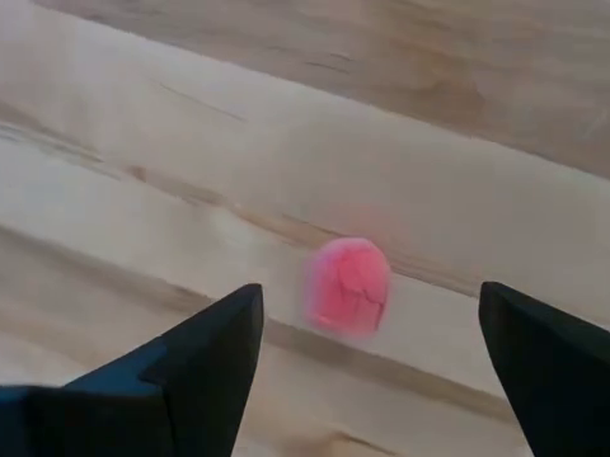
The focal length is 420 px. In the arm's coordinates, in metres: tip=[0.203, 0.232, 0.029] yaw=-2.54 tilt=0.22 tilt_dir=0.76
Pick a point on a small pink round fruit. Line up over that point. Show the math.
Small pink round fruit: pixel (350, 271)
Where the gripper would land: (393, 239)
Error right in the image ≈ -0.014 m
Error up in the image ≈ -0.010 m
Image right, in the arm's axes = (cos(yaw), sin(yaw)) = (cos(-2.54), sin(-2.54)) = (-0.824, -0.566)
Image up, in the arm's axes = (-sin(yaw), cos(yaw)) = (0.566, -0.824)
Move = error right × image right + error up × image up = -0.014 × (-0.824, -0.566) + (-0.010) × (0.566, -0.824) = (0.006, 0.016) m
Goal = tip + move = (0.203, 0.232) + (0.006, 0.016) = (0.209, 0.248) m
Length of the move = √(0.006² + 0.016²) = 0.017 m
Lined up already (within 0.02 m)? 0.017 < 0.02, so yes
